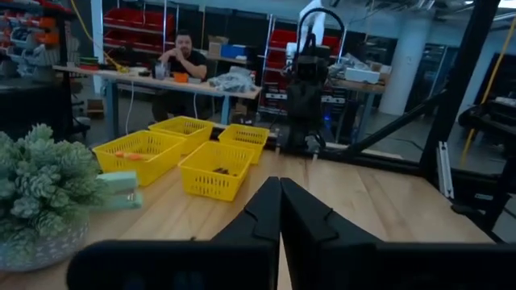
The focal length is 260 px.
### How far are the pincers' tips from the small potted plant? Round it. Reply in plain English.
Right now, the small potted plant is 25 cm from the gripper tips.

